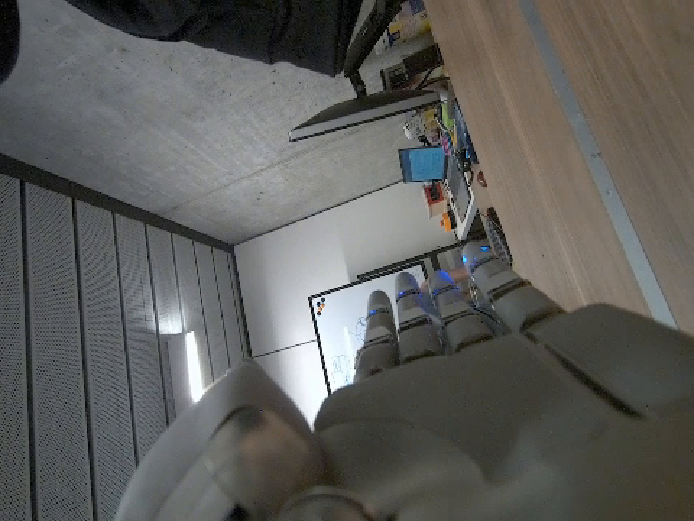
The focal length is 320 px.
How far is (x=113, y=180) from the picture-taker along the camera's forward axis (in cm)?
151.9

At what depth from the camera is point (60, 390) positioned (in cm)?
116.3

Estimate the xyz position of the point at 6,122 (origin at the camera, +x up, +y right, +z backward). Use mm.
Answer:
(447, -1205, -1106)

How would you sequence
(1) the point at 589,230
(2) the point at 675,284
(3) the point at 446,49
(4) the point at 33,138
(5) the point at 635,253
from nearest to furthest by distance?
(2) the point at 675,284 → (5) the point at 635,253 → (1) the point at 589,230 → (3) the point at 446,49 → (4) the point at 33,138

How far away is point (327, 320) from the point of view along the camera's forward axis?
203.7 centimetres

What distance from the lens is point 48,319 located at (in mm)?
1201

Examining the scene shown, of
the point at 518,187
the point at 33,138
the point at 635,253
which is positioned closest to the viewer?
the point at 635,253

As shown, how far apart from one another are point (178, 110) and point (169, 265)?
3.001ft

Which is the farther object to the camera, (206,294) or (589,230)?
(206,294)

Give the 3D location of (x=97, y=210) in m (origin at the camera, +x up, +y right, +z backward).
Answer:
(0.223, -1.227, -1.535)

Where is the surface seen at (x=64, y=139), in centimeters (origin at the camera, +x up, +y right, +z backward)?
(43.4, -111.3, -123.6)

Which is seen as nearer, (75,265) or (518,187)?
(518,187)

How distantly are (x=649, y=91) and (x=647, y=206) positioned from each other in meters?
0.061

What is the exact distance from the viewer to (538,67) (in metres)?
0.288

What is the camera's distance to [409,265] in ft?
6.462

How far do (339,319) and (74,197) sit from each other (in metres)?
1.471

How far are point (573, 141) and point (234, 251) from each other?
2539 millimetres

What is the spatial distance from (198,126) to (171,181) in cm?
41.6

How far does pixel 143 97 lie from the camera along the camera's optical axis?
1.180 m

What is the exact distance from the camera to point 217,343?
81.29 inches

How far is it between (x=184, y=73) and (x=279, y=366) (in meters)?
1.773

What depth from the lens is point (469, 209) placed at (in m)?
1.368

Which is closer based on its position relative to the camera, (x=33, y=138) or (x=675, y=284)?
(x=675, y=284)
